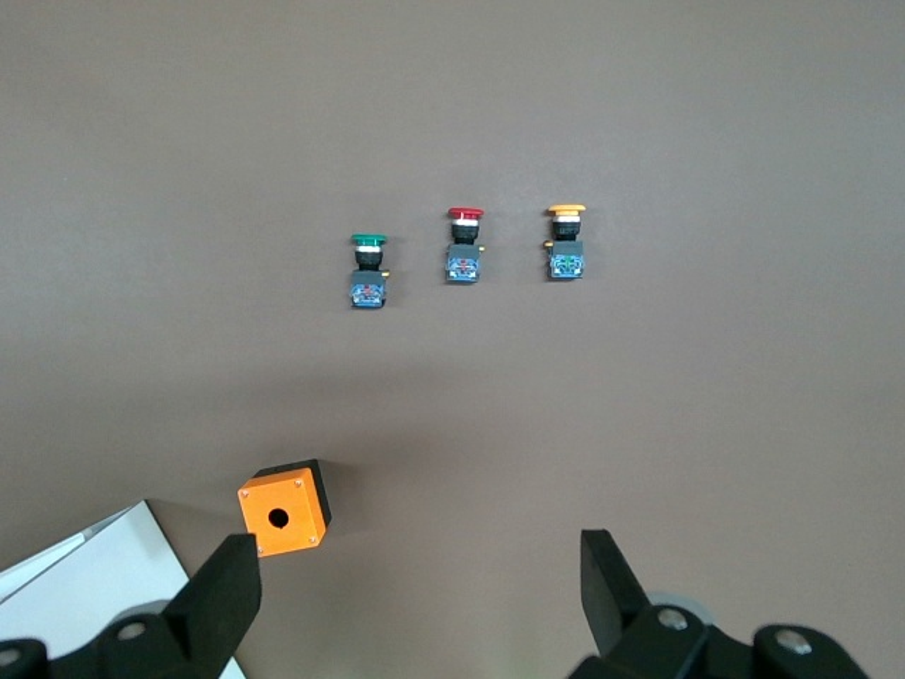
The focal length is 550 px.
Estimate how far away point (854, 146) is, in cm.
59.3
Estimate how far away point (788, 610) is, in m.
0.662
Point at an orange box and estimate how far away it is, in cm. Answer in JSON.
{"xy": [284, 505], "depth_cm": 58.1}
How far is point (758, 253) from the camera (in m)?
0.609
